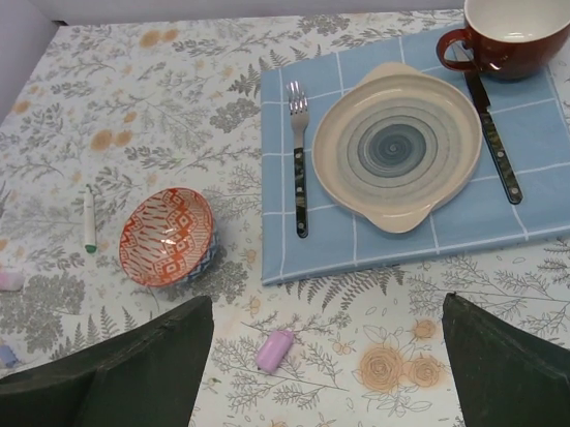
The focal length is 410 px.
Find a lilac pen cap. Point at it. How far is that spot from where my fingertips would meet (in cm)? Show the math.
Where the fingertips would meet: at (327, 305), depth ≈ 14.9 cm
Lilac pen cap: at (279, 341), depth ≈ 41.1 cm
Forward = object depth - fingertip depth = 41.1 - 14.9 = 26.2 cm
Right of the fingertips ≈ -5.1 cm
Down from the fingertips ≈ 7.1 cm
Total distance = √(forward² + right² + down²) = √(26.2² + (-5.1)² + 7.1²) = 27.6 cm
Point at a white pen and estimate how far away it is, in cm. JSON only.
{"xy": [88, 201], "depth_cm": 56.7}
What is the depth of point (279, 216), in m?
0.471
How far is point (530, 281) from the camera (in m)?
0.381
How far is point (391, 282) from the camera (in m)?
0.415
